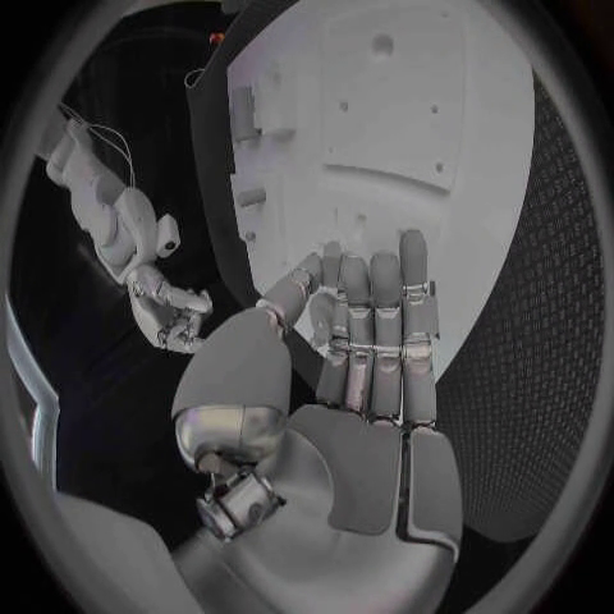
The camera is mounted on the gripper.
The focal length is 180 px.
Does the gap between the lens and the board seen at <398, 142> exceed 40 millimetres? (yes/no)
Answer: Yes.
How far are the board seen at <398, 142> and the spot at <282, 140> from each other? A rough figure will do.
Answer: 135 millimetres.
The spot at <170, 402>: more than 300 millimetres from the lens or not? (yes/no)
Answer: Yes.
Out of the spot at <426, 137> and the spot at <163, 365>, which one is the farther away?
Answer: The spot at <163, 365>.
